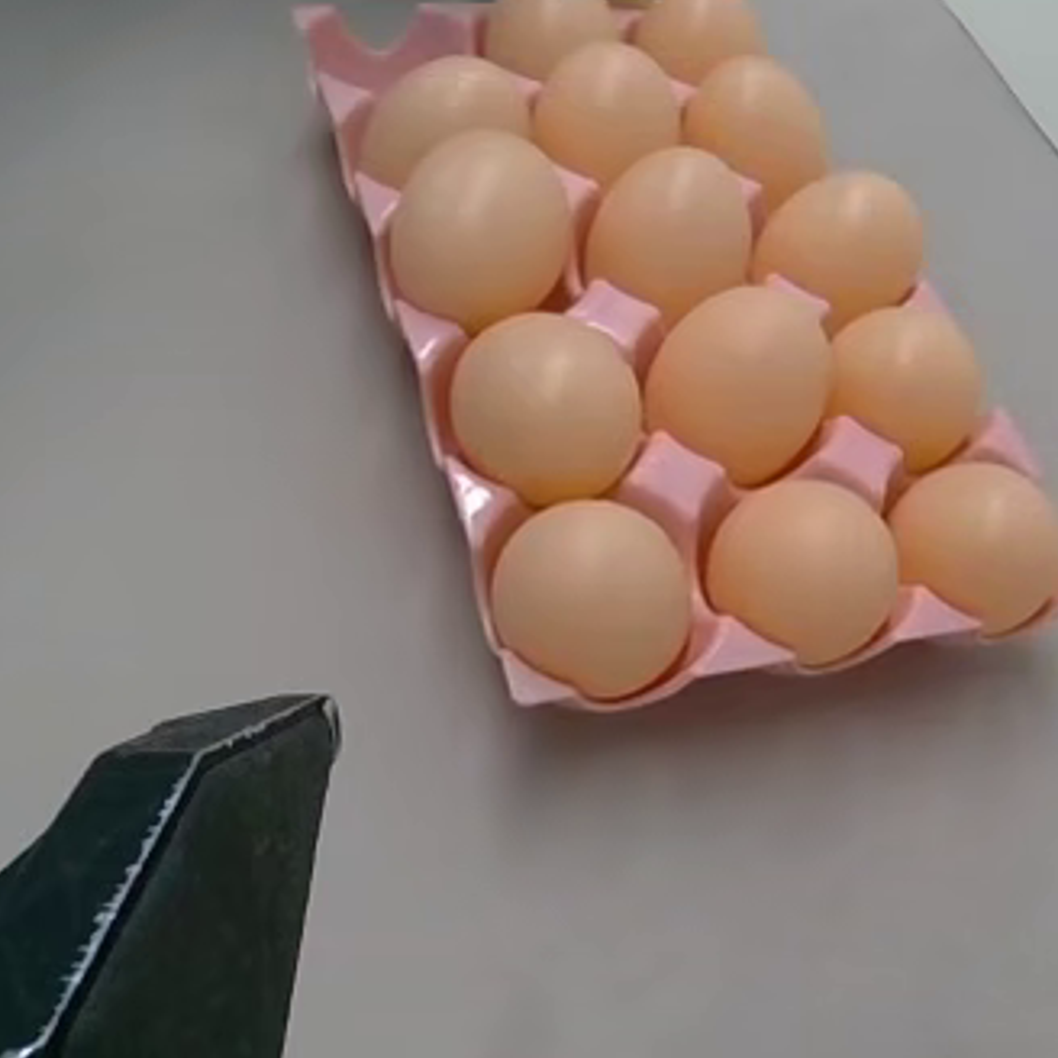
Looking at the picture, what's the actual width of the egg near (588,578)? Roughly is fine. Approx. 4 cm
